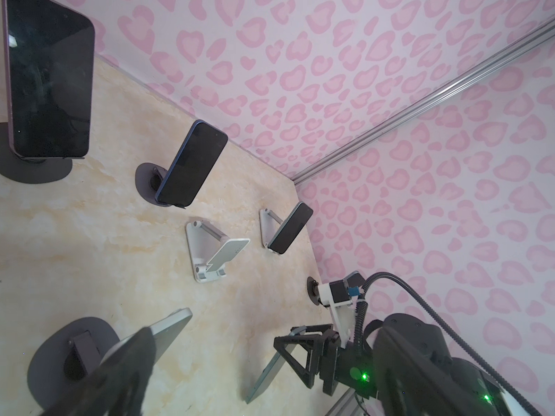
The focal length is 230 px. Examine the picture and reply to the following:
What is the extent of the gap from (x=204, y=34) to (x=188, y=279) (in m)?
0.462

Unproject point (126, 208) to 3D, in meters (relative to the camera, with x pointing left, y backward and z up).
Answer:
(0.243, -0.361, 0.000)

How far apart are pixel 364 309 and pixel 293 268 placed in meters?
0.371

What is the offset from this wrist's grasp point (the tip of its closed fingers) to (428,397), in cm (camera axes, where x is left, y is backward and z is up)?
(-5.0, 2.4, 0.0)

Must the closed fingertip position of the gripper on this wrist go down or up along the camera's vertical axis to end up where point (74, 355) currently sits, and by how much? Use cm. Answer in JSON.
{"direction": "down", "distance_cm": 10.3}

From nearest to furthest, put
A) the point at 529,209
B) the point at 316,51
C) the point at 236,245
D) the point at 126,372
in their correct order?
the point at 126,372 → the point at 236,245 → the point at 316,51 → the point at 529,209

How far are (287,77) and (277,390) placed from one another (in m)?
0.689

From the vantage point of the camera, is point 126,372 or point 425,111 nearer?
point 126,372

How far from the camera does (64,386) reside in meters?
0.232

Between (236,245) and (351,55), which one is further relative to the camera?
(351,55)

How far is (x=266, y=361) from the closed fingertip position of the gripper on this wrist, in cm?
46.3

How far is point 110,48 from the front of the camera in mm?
449

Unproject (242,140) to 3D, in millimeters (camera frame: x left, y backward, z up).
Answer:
(120, -770, 208)

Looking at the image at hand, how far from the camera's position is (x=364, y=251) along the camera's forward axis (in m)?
0.864

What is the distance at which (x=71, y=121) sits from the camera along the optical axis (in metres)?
0.258

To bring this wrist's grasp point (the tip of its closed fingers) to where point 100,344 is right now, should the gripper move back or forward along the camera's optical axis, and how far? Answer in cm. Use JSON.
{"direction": "forward", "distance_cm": 17.6}

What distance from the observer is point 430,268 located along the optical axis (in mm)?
752

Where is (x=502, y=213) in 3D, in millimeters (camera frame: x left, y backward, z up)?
(-616, -681, -14)

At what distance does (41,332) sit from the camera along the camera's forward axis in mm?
233

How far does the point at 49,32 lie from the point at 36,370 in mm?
315

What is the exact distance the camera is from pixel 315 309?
738 millimetres

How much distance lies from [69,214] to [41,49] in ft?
0.586

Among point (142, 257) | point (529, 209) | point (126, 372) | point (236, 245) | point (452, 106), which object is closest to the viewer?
point (126, 372)

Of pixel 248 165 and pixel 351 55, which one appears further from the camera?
pixel 248 165

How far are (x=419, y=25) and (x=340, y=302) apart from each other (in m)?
0.653

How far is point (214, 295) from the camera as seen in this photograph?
43.9 centimetres

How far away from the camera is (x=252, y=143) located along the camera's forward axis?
2.612 ft
